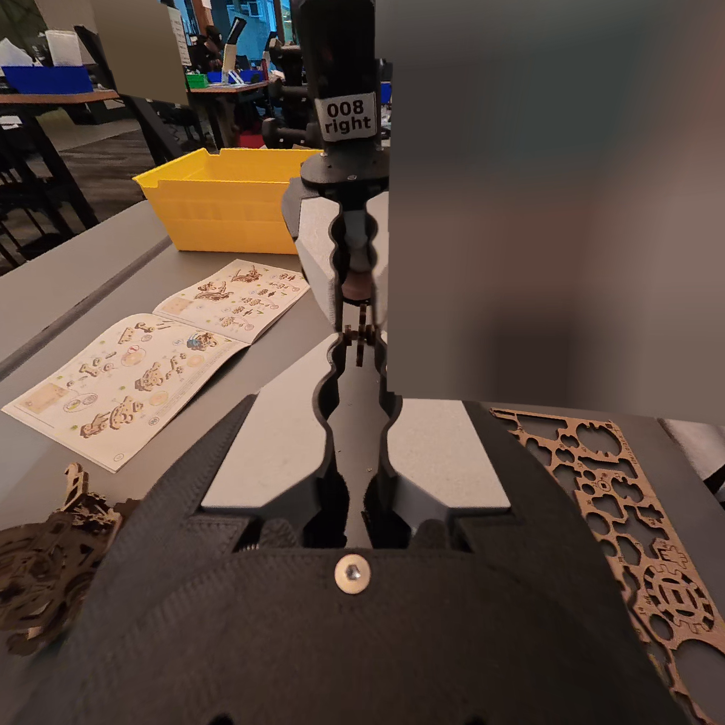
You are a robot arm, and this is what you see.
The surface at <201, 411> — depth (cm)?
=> 25.7 cm
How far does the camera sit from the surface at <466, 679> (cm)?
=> 4.0 cm
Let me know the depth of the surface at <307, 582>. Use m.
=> 0.049 m
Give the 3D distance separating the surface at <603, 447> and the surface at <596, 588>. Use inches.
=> 9.2 in
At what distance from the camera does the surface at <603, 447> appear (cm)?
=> 23.3 cm
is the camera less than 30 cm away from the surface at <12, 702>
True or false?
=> True
